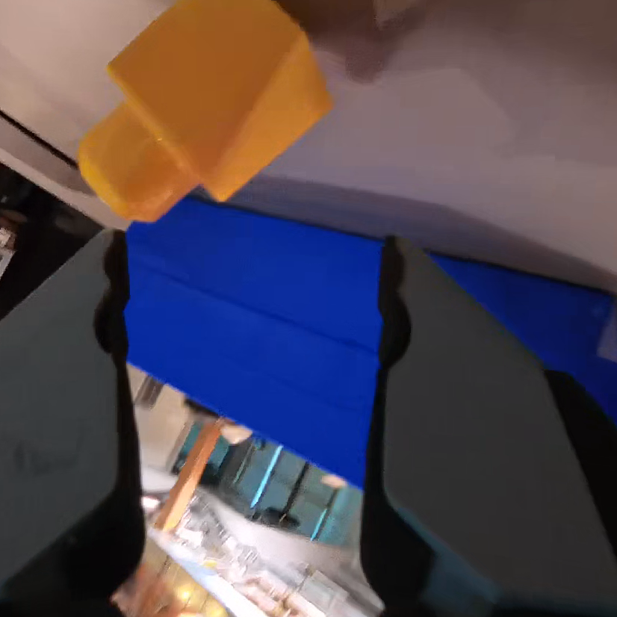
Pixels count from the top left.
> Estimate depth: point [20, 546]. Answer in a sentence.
From the lens, point [20, 546] is about 6.4 cm away.
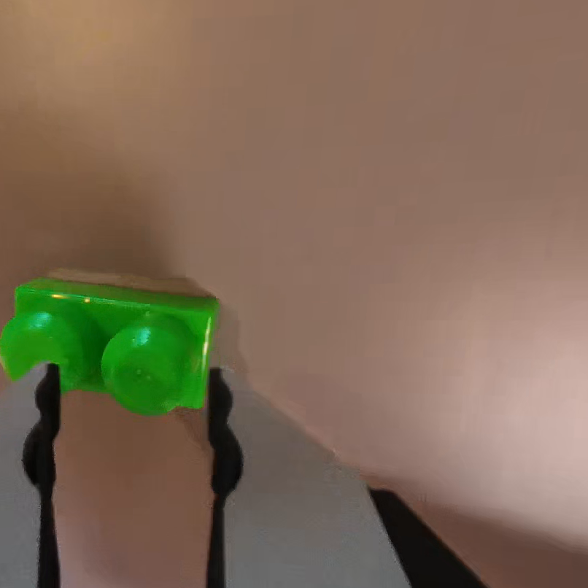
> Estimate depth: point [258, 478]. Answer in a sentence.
From the lens, point [258, 478] is about 9.3 cm away.
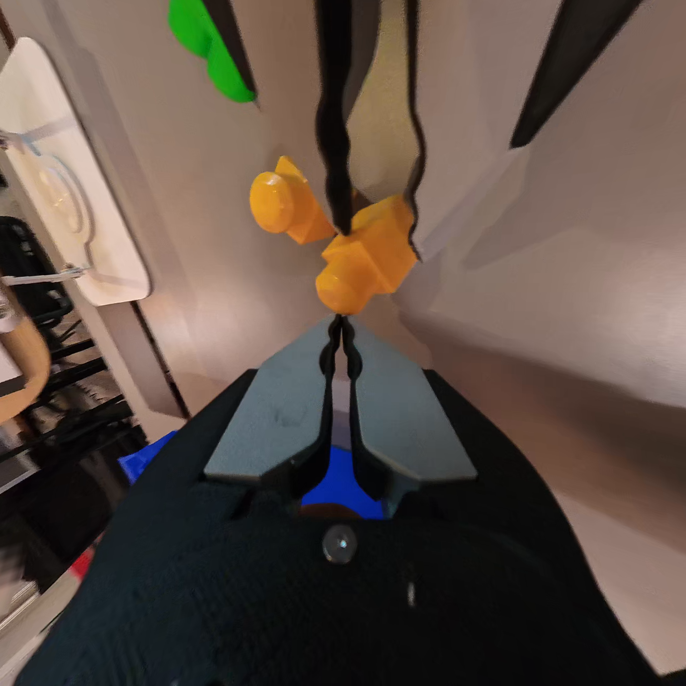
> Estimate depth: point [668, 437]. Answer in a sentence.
From the lens, point [668, 437] is about 15.0 cm away.
